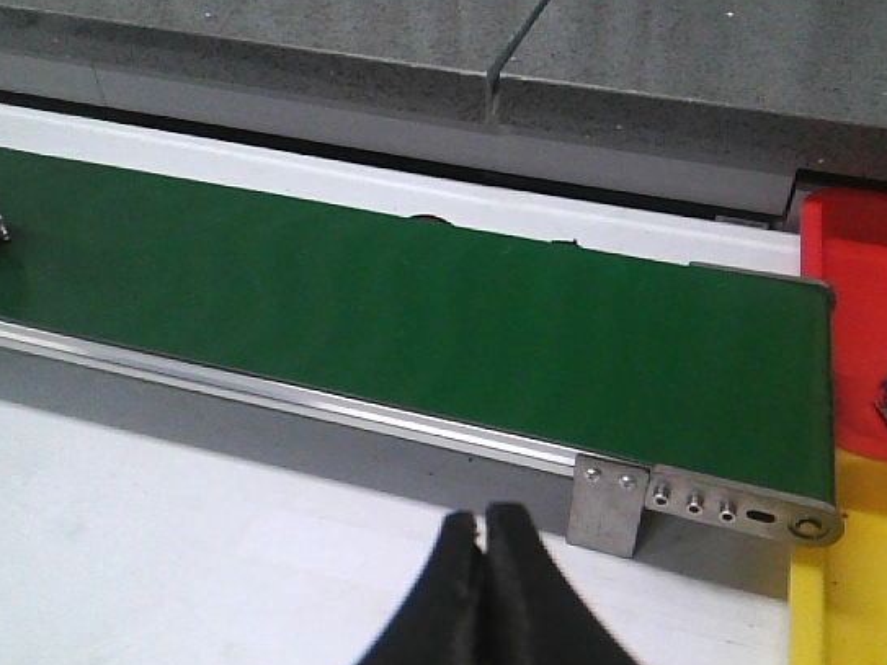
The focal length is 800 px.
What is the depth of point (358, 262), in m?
0.460
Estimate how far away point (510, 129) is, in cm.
61.6
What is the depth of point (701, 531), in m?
0.408
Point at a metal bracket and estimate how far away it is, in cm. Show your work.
Location: (615, 492)
Edges: (572, 501), (839, 535)
Apparent span = √((839 − 572)² + (535 − 501)²) = 269 px
Actual span ≈ 11.4 cm
Distance = focal length × actual span ÷ apparent span = 800 × 11.4 ÷ 269 = 33.9 cm
